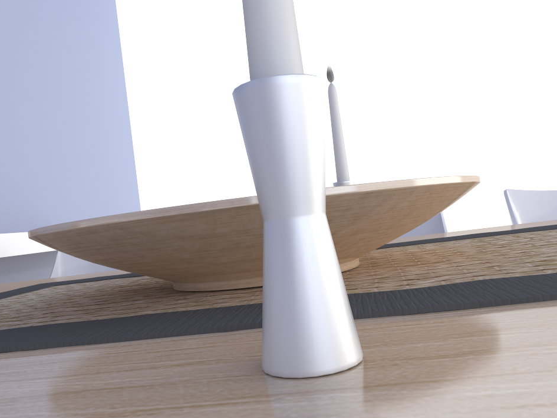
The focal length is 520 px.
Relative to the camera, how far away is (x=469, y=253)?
1.94 ft

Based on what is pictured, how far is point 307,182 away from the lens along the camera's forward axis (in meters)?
0.22

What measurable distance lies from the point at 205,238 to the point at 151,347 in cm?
12

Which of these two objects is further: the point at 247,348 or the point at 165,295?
the point at 165,295

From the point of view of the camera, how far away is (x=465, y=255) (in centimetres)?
57

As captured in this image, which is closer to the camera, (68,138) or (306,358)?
(306,358)

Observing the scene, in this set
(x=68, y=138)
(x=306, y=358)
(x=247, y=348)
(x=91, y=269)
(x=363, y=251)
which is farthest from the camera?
(x=68, y=138)

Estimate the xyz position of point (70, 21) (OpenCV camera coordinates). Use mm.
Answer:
(-1099, -990, 2783)

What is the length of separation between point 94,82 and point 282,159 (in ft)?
9.86

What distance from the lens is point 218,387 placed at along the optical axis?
8.3 inches

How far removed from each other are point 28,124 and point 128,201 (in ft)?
3.15

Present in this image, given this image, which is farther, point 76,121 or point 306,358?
point 76,121

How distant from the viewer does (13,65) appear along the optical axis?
2.26 meters

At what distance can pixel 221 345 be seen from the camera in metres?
0.29

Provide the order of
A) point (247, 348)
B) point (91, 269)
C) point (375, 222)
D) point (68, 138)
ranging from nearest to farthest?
point (247, 348)
point (375, 222)
point (91, 269)
point (68, 138)

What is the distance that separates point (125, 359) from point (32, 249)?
1353 millimetres

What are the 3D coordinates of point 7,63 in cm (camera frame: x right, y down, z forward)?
(-114, -61, 222)

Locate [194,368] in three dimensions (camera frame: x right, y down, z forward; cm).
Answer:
(-4, 8, 25)

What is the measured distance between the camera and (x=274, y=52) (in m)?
0.22

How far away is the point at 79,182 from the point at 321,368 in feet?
8.74

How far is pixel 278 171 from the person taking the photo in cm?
22

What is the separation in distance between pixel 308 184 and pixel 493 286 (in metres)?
0.19

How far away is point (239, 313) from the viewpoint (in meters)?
0.37
